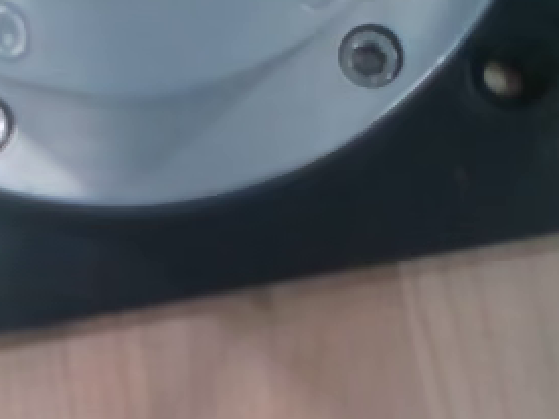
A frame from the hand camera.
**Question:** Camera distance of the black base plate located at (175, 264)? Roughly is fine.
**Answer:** 16cm

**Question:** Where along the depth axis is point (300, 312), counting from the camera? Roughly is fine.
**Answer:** 18cm

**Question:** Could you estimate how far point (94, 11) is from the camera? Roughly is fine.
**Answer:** 11cm

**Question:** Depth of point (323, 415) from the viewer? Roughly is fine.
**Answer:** 18cm

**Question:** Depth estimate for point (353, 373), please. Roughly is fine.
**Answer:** 18cm

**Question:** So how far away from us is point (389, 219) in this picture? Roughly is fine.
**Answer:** 18cm

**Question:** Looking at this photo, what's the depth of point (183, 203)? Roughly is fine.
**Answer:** 16cm

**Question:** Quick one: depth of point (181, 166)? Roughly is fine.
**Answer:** 16cm

